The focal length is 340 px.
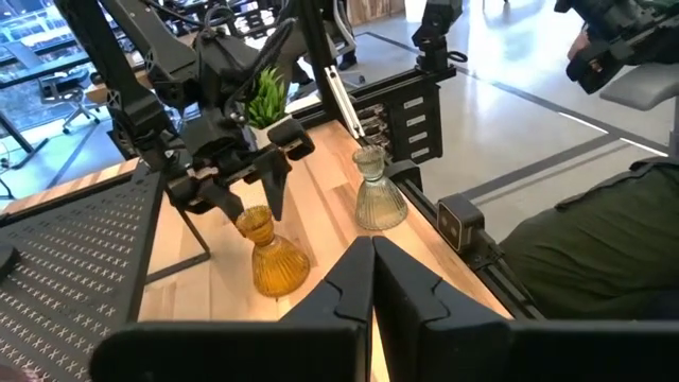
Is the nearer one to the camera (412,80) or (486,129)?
(412,80)

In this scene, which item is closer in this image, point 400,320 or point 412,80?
point 400,320

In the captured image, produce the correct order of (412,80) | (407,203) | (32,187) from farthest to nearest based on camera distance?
(32,187), (412,80), (407,203)

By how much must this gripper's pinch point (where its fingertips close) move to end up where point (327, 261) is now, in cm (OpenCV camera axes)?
(-2.9, 6.7, 33.7)

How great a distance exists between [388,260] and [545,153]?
2.41 metres

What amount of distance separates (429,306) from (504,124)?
276.3 cm

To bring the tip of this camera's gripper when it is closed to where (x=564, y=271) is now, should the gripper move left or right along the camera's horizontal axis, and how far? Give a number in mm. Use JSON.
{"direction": "right", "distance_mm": 408}

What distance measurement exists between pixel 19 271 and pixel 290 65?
1.822 ft

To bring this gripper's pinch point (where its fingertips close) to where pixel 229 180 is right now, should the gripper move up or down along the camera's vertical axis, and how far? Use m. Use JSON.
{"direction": "up", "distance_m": 0.036}

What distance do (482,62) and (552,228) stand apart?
342.0 cm

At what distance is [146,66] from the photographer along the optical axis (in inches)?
16.28

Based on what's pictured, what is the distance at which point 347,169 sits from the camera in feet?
2.04

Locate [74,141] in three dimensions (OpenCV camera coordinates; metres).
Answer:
(-3.458, -0.690, 4.400)

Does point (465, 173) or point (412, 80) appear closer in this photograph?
point (412, 80)

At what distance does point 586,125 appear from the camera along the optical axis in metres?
2.25

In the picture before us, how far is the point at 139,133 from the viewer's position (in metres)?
0.44

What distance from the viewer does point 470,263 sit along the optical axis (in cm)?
38.4

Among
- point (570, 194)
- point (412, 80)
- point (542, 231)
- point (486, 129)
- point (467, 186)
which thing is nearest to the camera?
point (542, 231)

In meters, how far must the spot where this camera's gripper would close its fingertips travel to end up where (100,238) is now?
0.31

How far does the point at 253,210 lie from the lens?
1.270 ft

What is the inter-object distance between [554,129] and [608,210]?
1.94 meters

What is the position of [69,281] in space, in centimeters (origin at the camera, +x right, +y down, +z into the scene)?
(-21.9, 7.0, 27.3)

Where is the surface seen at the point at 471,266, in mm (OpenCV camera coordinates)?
(144, 80, 381)

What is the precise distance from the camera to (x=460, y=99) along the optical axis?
9.851 feet

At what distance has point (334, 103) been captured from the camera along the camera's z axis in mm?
778

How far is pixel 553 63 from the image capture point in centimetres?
315.3

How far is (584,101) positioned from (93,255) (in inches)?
120.61
